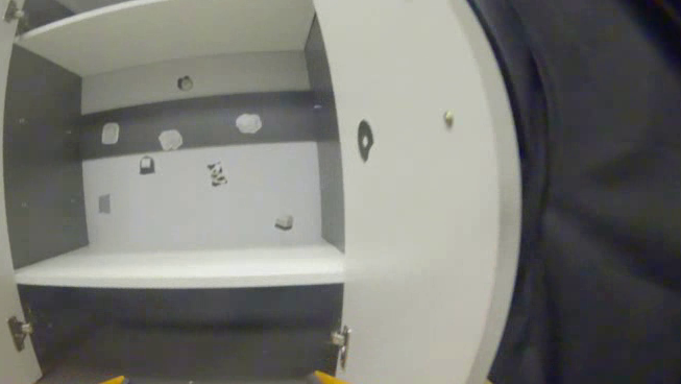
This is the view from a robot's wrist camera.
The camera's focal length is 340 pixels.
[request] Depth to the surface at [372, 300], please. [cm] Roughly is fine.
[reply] 30 centimeters
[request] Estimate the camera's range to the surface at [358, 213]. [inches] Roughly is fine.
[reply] 14 inches
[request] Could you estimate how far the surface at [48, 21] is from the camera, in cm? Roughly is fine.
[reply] 37 centimeters
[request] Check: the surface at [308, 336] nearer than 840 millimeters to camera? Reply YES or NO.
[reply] YES
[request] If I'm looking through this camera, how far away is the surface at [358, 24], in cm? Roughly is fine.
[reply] 27 centimeters
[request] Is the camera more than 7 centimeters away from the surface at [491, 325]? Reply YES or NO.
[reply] YES
